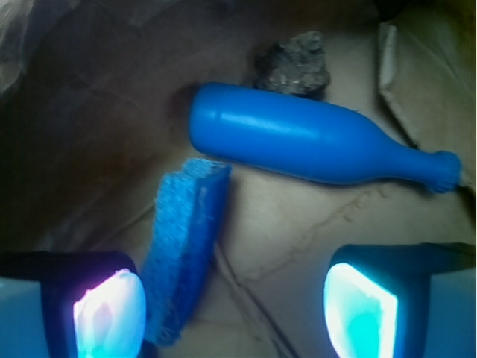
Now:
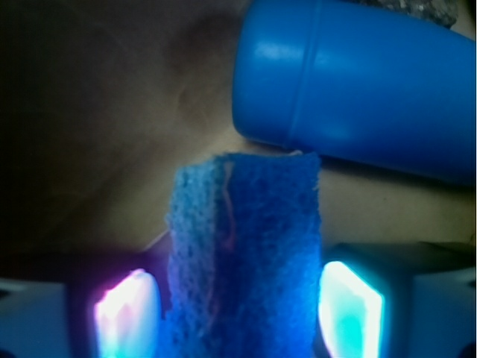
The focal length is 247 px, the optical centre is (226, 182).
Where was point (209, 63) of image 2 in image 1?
[185, 111]
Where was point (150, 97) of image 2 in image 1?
[153, 129]
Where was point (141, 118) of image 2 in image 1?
[148, 140]
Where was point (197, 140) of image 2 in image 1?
[178, 153]
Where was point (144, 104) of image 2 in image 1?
[150, 133]
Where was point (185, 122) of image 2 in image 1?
[172, 143]
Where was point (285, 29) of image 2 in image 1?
[213, 103]
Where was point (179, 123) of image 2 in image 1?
[169, 143]
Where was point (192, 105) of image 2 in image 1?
[176, 134]
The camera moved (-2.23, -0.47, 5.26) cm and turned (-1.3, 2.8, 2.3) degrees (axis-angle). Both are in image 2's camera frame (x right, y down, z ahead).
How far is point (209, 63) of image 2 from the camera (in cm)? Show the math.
Match in image 1: (185, 111)
Lens distortion: small
Corrected for the turn = (185, 111) rotated by (1.3, -2.8, -2.3) degrees = (169, 106)
Shift in y = 106 - 63 = 43 px
Pixels from centre = 106 - 182 = -76 px
Depth = (focal length * move down - pixels from centre * move ahead) / shift = (247 * (-0.47) - (-76) * 5.26) / 43 = (-116.09 - (-399.76)) / 43 = 283.67 / 43 = 6.6 cm
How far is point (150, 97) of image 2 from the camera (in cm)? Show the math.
Match in image 1: (153, 129)
Lens distortion: small
Corrected for the turn = (153, 129) rotated by (1.3, -2.8, -2.3) degrees = (137, 125)
Shift in y = 125 - 97 = 28 px
Pixels from centre = 125 - 182 = -57 px
Depth = (focal length * move down - pixels from centre * move ahead) / shift = (247 * (-0.47) - (-57) * 5.26) / 28 = (-116.09 - (-299.82)) / 28 = 183.73 / 28 = 6.6 cm
